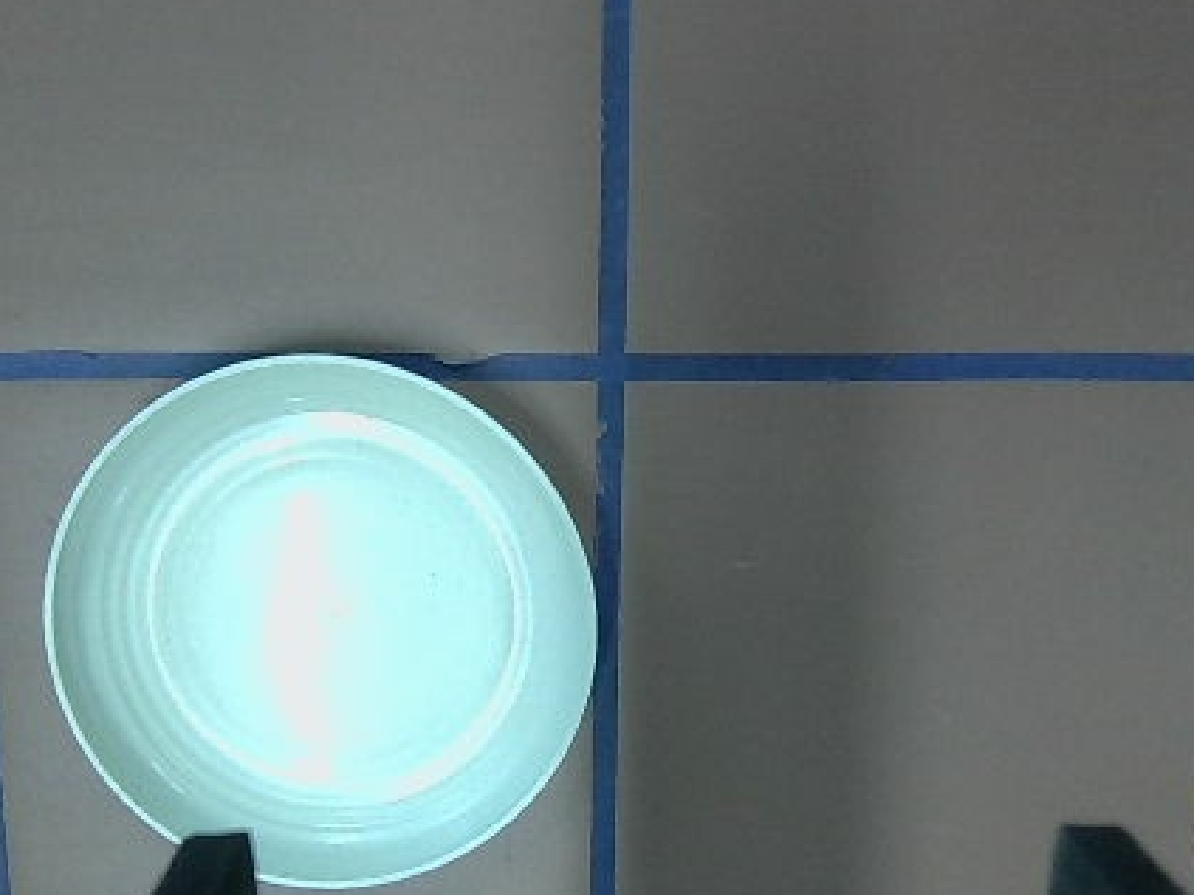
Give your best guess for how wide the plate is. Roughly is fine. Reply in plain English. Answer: 20 cm wide.
